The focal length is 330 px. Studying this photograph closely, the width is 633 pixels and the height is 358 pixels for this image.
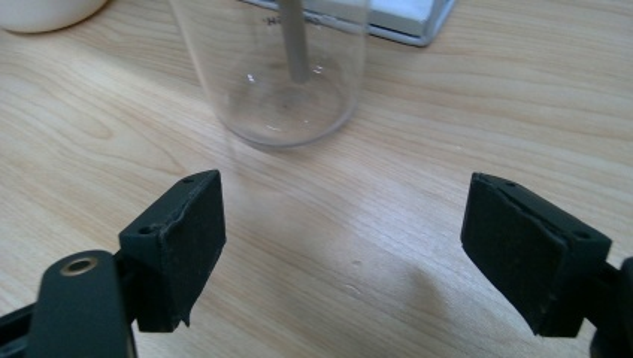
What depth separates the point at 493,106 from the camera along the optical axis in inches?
6.25

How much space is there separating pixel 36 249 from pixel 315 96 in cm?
13.6

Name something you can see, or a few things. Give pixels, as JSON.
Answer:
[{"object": "jar", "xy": [272, 70]}]

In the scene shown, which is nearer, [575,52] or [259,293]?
[259,293]

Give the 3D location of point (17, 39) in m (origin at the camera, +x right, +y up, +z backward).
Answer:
(-0.195, 0.091, -0.211)

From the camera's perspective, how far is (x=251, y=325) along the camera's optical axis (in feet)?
0.364

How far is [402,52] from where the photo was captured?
184mm

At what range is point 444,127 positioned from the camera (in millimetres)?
153

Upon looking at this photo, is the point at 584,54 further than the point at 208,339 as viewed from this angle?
Yes

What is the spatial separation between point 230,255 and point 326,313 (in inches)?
1.66

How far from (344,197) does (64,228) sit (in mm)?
118

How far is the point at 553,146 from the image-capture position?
0.145 m

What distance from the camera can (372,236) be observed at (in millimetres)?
126

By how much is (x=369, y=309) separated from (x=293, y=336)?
2.7 centimetres

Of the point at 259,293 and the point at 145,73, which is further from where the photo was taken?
the point at 145,73

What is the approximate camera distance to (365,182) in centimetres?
13.9

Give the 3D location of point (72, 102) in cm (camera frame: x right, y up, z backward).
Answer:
(-13.4, 4.2, -17.7)

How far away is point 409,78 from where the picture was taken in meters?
0.172
